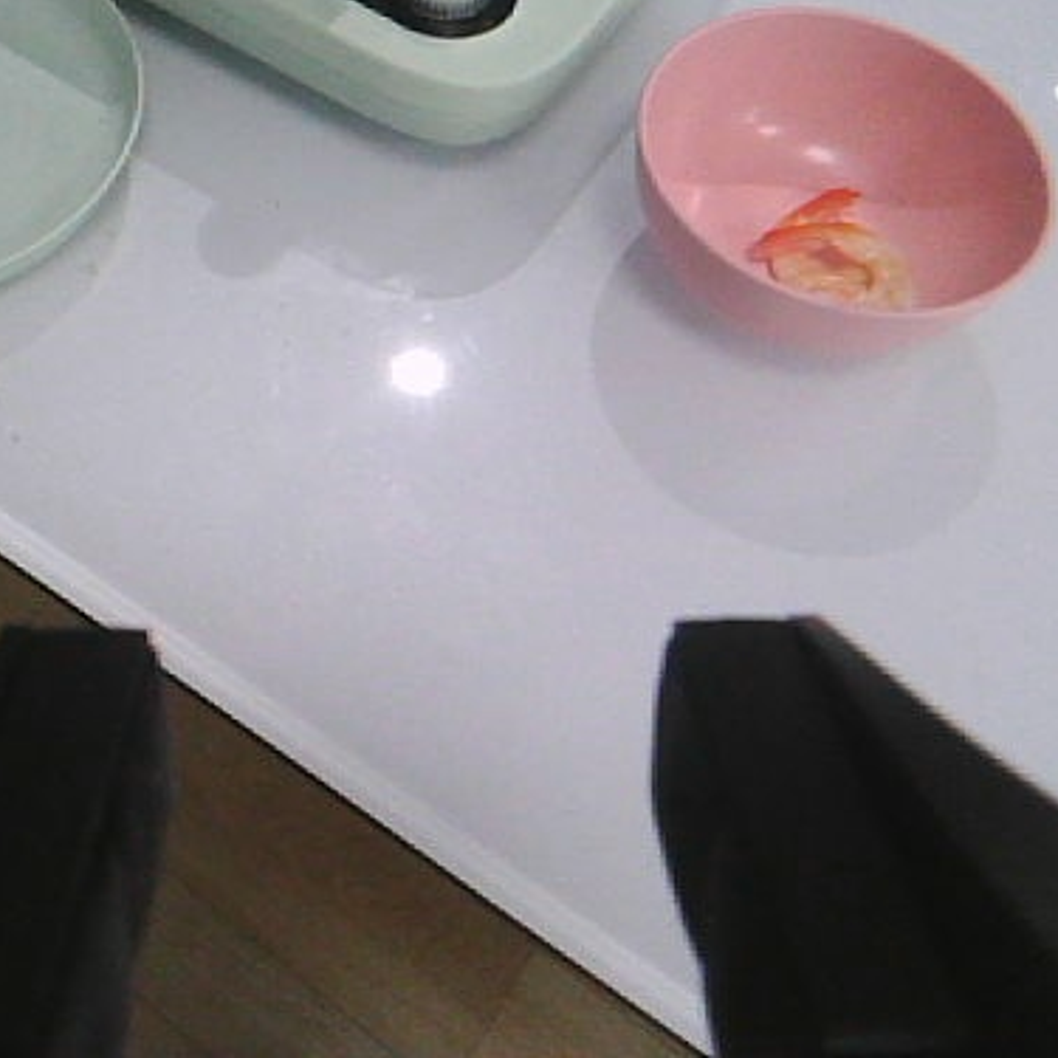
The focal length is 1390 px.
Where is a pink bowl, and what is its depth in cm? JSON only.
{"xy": [777, 105], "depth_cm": 49.3}
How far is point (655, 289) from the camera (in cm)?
48.3
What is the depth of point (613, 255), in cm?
49.0
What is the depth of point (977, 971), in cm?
7.7
